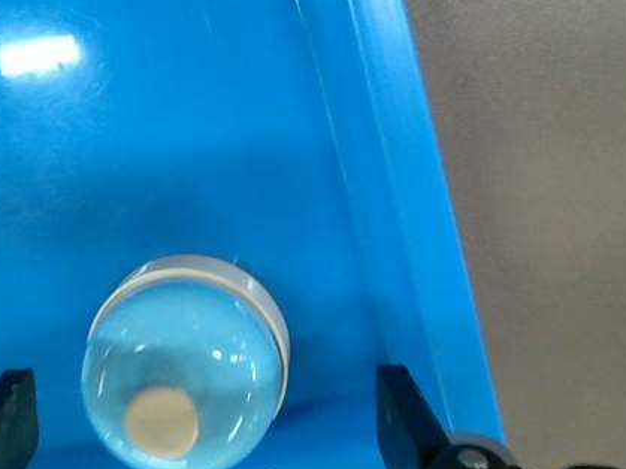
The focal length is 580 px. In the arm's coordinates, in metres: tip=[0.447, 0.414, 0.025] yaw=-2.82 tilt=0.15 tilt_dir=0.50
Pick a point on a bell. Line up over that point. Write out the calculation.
Bell: pixel (186, 366)
Spot straight below the gripper: (205, 377)
Offset right in the picture: about -0.003 m
Offset up in the picture: about 0.007 m
Picture right, in the arm's axes = (cos(yaw), sin(yaw)) = (cos(-2.82), sin(-2.82)) = (-0.949, -0.316)
Picture up, in the arm's axes = (-sin(yaw), cos(yaw)) = (0.316, -0.949)
Move = offset right * picture right + offset up * picture up = -0.003 * (-0.949, -0.316) + 0.007 * (0.316, -0.949) = (0.005, -0.006) m
New position = tip + move = (0.447, 0.414) + (0.005, -0.006) = (0.452, 0.408) m
Length of the move = sqrt(0.005^2 + (-0.006)^2) = 0.008 m
Lined up before the move (within 0.02 m)? 0.008 < 0.02, so yes
